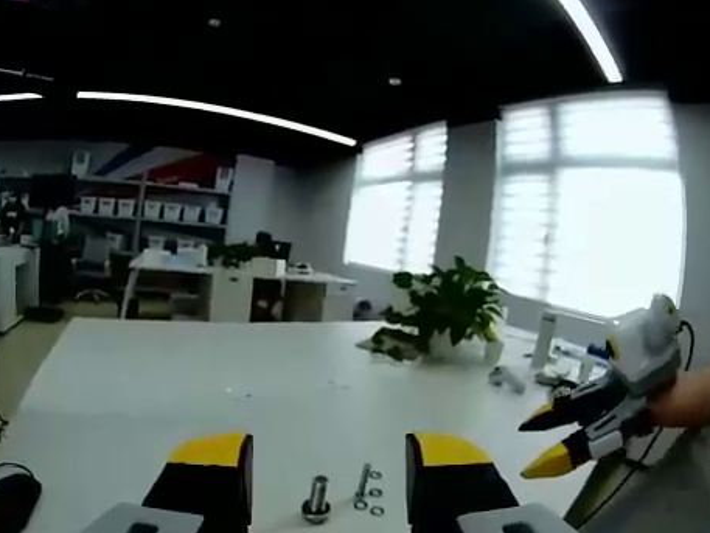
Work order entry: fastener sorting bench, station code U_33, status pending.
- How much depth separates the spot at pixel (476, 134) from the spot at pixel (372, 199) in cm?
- approximately 147cm
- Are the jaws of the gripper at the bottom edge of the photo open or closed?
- They are open, with a wide gap between them.
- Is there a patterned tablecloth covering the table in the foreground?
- No, the tabletop is bare and plain white.
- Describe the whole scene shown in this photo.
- A gripper with yellow-tipped black jaws is held over a large white table with a few small metal fasteners on it. A leafy green potted plant sits farther back on the table, and a second gripper with black and yellow fingers is held by a hand at the right. Behind are bright windows, shelves of white bins and more desks under a dark ceiling with strip lights.
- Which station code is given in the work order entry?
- The station code given is U_33.
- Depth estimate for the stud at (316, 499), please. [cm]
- approximately 31cm
